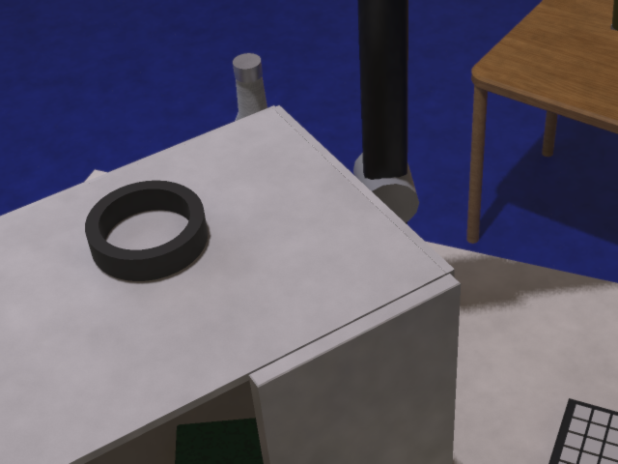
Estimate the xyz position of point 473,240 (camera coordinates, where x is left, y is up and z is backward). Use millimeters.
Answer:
(-381, -19, -2336)

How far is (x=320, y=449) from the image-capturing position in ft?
2.675

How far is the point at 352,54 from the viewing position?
2.973m

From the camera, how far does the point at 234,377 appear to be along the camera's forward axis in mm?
733

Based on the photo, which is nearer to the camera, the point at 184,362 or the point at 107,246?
the point at 184,362

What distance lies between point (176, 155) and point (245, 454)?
0.312m

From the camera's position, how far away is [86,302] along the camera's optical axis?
80.0cm

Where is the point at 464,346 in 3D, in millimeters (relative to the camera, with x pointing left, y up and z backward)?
(-178, -130, -1150)

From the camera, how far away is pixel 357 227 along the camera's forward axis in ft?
2.768

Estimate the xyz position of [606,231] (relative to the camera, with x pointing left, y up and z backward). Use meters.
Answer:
(-0.691, 0.001, -2.342)

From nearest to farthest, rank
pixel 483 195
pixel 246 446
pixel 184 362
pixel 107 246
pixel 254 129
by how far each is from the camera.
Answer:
pixel 184 362
pixel 107 246
pixel 254 129
pixel 246 446
pixel 483 195

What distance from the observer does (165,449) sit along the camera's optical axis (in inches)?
41.76

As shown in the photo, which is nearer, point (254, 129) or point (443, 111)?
point (254, 129)

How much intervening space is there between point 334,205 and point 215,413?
0.336 m

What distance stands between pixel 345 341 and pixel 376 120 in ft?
1.104

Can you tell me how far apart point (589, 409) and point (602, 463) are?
0.067 meters

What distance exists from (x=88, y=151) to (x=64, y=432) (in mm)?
2077

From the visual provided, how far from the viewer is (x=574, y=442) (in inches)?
40.31

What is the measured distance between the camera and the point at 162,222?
865 mm

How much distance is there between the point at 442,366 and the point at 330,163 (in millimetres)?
207

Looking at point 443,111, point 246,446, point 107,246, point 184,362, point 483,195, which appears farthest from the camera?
point 443,111

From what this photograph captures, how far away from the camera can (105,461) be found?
105.4 cm
